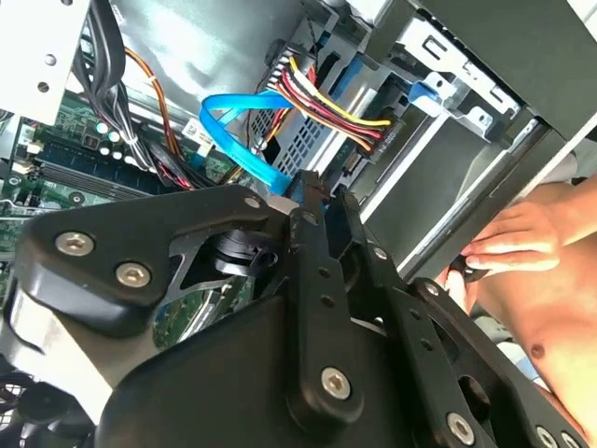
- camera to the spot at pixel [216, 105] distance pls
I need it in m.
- I'd say 0.18 metres.
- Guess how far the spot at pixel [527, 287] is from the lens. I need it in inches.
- It's about 28 inches away.
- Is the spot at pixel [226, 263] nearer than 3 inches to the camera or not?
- no
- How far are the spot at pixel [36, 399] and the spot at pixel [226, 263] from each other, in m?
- approx 0.30 metres
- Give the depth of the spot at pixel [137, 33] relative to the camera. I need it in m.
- The spot at pixel [137, 33] sits about 0.26 metres away.
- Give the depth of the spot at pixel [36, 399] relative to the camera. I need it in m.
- It's about 0.30 metres away.
